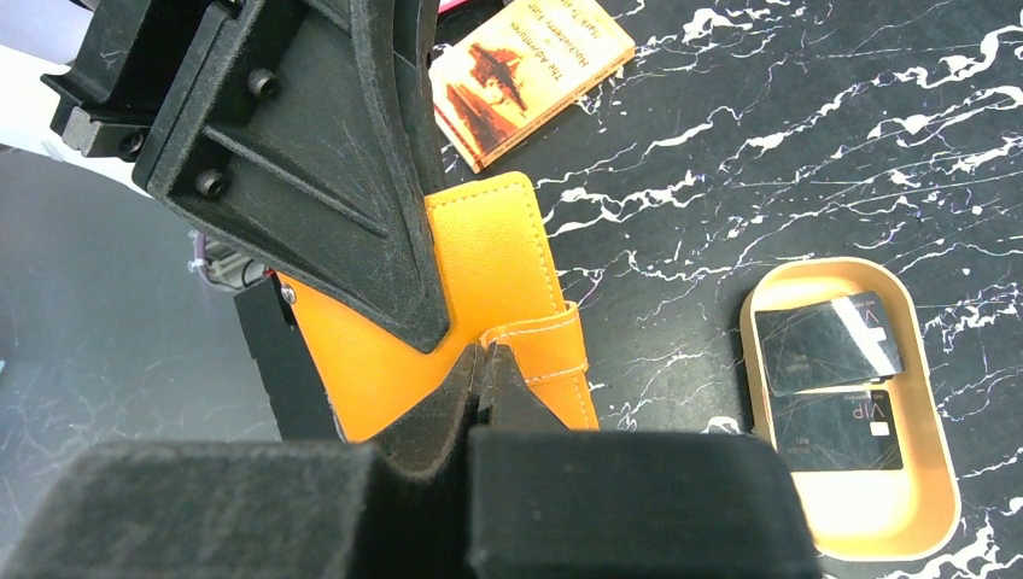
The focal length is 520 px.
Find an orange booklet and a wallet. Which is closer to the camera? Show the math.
Orange booklet: pixel (551, 45), depth ~ 45.3 cm
Wallet: pixel (509, 310), depth ~ 14.9 cm
Comparison: 14.9 < 45.3
Closer to the camera: wallet
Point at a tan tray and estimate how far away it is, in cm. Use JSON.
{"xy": [882, 513], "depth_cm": 34.5}
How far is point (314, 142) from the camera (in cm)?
13.3
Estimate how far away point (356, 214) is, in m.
0.14
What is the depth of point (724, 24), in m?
0.45
